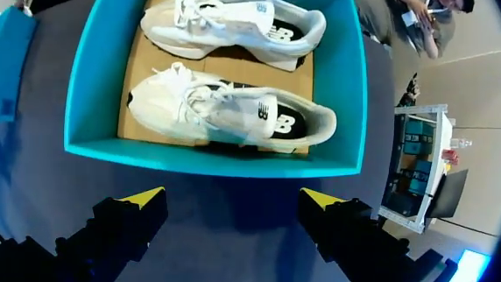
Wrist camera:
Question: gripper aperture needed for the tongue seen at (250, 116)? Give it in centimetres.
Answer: ~4.3cm

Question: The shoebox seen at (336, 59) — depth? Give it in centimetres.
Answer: ~25.8cm

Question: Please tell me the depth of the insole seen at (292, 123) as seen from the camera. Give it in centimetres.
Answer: ~27.8cm

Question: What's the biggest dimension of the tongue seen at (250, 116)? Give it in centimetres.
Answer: ~7.8cm

